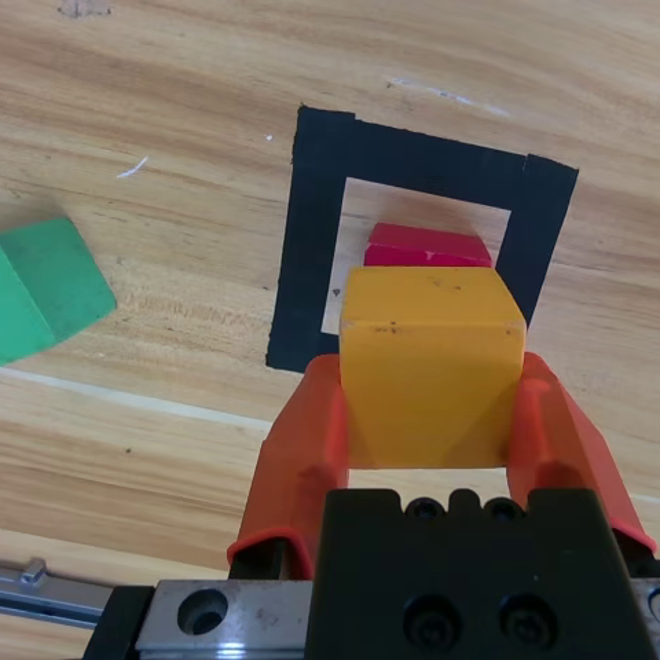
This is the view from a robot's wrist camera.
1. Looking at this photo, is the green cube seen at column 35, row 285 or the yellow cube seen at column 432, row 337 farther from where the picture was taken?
The green cube is more distant.
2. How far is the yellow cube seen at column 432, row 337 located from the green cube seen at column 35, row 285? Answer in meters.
Roughly 0.145 meters.
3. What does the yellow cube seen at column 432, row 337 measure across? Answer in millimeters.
roughly 41 millimeters
